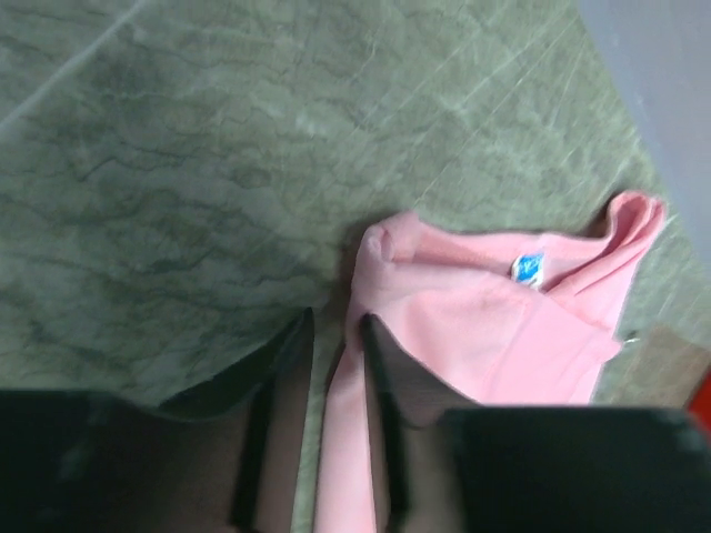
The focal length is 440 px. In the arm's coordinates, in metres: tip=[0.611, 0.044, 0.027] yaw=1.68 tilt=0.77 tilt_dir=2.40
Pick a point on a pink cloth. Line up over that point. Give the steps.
Pink cloth: pixel (509, 343)
Going straight down, the gripper lands at: (323, 311)
Offset right in the image ≈ 0.100 m
Offset up in the image ≈ -0.044 m
Image right, in the arm's axes = (cos(yaw), sin(yaw)) = (cos(1.68), sin(1.68)) = (-0.109, 0.994)
Image up, in the arm's axes = (-sin(yaw), cos(yaw)) = (-0.994, -0.109)
Move = offset right × image right + offset up × image up = 0.100 × (-0.109, 0.994) + (-0.044) × (-0.994, -0.109) = (0.033, 0.104) m
Goal = tip + move = (0.611, 0.044) + (0.033, 0.104) = (0.644, 0.148) m
Distance to move = √(0.033² + 0.104²) = 0.109 m
Lined up before moving (within 0.02 m)? 0.109 ≥ 0.02, so no
